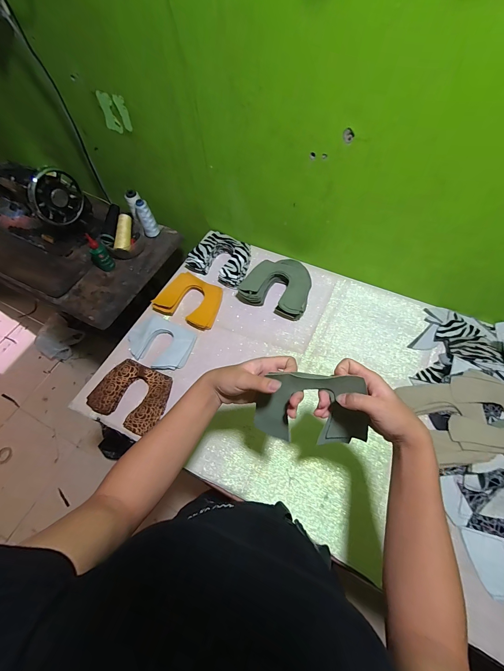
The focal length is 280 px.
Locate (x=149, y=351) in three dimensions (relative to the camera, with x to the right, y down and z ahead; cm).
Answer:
(-25.4, 4.0, 70.7)

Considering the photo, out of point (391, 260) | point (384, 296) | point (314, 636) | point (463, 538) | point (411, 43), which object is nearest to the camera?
point (314, 636)

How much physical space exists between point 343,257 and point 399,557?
616 millimetres

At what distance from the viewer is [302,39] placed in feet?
1.419

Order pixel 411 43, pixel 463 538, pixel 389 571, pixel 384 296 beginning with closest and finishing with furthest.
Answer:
pixel 389 571, pixel 411 43, pixel 463 538, pixel 384 296

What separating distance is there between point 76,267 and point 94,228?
0.534 feet

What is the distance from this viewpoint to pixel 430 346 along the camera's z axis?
0.664 metres

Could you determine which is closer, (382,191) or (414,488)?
(414,488)

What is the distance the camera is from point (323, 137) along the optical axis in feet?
1.746

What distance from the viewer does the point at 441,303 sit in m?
0.702

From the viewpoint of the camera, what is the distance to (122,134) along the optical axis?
0.770 meters

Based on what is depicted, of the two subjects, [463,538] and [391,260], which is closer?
[463,538]

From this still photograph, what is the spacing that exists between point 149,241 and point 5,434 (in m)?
1.281

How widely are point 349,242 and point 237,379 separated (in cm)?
50.4

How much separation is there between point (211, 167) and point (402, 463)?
29.12 inches

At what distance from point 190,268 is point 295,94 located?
17.77 inches

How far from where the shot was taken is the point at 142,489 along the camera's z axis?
1.152 feet

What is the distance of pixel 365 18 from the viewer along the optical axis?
15.38 inches

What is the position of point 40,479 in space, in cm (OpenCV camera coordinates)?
(-95.1, 64.7, 128.0)

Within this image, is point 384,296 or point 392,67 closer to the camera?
point 392,67

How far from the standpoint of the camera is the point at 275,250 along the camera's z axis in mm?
811

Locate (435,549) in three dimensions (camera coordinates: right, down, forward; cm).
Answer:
(18.8, 22.0, 29.2)

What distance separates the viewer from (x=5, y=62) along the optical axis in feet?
2.713
